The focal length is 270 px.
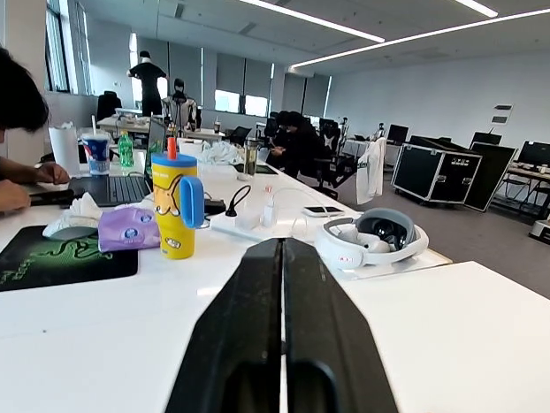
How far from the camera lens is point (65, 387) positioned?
28.5 centimetres

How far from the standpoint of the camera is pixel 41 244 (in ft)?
1.88

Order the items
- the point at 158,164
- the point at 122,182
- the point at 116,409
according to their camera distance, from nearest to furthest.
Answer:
the point at 116,409 < the point at 158,164 < the point at 122,182

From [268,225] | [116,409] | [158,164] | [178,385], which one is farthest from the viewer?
[268,225]

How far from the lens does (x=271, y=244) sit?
0.09 m

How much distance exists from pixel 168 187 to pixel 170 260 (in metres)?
0.16

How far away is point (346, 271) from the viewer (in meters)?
0.60

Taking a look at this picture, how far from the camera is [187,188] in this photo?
1.681 feet

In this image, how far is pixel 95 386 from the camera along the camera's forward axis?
28.9 cm

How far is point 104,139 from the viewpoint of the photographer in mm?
1068

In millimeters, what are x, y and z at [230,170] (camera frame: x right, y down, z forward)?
(-247, -198, 1508)

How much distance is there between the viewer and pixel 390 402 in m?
0.04

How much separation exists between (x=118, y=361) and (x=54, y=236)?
0.42 meters

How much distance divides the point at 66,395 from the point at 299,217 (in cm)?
70.5

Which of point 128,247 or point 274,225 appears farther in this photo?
point 274,225

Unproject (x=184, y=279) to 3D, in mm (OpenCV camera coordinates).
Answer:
(-174, 142, 507)

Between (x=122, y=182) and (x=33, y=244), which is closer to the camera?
(x=33, y=244)

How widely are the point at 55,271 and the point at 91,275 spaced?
0.06 meters

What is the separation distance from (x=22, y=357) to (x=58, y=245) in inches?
12.69

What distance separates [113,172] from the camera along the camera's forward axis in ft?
3.77

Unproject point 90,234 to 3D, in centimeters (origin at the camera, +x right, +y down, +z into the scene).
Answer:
(-43.4, 6.8, 63.5)

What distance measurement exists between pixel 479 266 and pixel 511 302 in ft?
0.51
